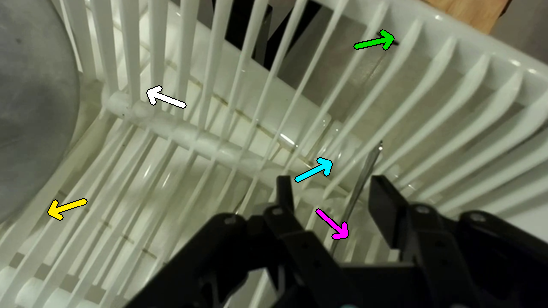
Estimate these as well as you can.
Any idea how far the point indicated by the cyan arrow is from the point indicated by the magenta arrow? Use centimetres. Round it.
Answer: 5
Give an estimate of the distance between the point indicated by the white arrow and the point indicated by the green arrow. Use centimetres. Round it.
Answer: 15
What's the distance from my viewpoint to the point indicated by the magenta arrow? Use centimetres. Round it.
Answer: 21
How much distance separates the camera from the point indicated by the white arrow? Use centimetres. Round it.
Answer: 20
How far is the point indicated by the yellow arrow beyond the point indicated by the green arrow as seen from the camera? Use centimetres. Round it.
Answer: 7
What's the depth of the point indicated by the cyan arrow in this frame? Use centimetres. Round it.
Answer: 22
